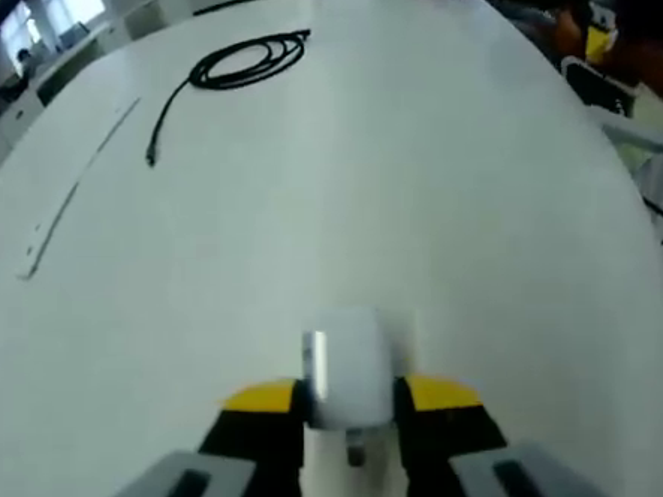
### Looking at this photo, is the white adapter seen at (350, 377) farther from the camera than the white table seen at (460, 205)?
nope

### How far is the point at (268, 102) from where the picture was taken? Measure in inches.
Approximately 11 in.

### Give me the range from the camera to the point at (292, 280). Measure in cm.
It's roughly 18 cm from the lens.

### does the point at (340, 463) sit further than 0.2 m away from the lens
nope

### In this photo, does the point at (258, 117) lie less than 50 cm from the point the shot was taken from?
yep

